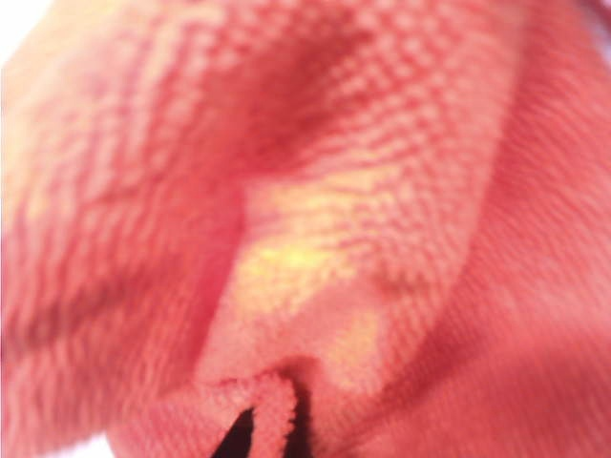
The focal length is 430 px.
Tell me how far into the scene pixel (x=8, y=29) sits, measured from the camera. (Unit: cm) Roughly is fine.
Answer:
16 centimeters
